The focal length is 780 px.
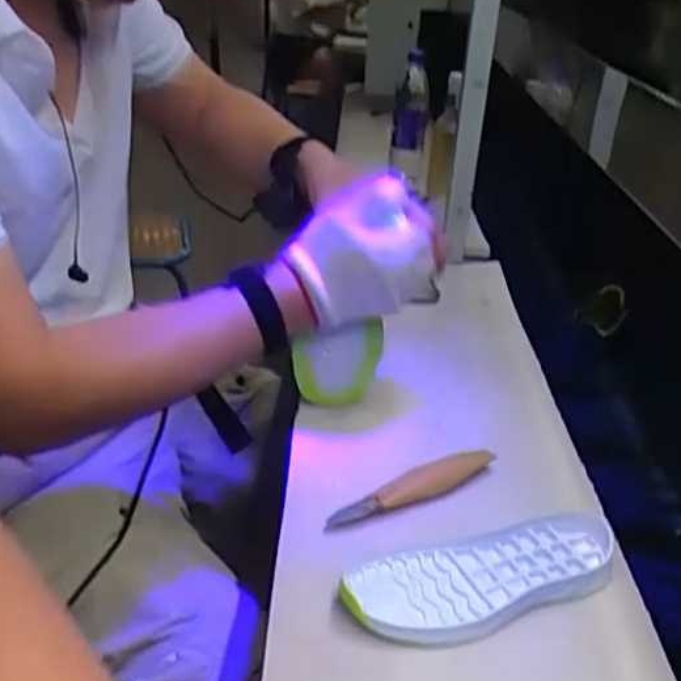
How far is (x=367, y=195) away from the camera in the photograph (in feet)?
2.064

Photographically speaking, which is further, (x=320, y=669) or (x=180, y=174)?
(x=180, y=174)

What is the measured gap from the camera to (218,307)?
25.12 inches

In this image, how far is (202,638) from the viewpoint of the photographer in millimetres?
717

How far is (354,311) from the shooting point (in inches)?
27.07

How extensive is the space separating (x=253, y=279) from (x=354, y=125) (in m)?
1.464

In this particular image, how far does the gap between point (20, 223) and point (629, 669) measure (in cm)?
58.0

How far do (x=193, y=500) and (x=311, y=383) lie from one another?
289 millimetres

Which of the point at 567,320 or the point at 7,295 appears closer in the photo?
the point at 7,295

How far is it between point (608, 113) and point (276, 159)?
0.492 metres

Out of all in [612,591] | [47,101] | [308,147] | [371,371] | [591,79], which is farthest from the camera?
[591,79]

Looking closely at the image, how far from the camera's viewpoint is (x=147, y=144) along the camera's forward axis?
3.338 feet

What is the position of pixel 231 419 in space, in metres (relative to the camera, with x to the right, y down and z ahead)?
(-0.139, 0.102, 1.003)

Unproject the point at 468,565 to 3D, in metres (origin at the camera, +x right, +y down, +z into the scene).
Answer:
(0.093, 0.164, 0.559)

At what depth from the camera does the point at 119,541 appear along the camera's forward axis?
0.741 metres

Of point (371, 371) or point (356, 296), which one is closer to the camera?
point (356, 296)

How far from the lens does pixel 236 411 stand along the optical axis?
1013 mm

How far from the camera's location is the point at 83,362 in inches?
24.77

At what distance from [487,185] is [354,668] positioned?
0.745 m

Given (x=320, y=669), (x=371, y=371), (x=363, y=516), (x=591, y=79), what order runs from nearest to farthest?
1. (x=320, y=669)
2. (x=363, y=516)
3. (x=371, y=371)
4. (x=591, y=79)

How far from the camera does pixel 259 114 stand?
0.910m

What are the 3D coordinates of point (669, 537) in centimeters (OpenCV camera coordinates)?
(31.5, 18.8, 72.0)

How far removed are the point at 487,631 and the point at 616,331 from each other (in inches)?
24.65
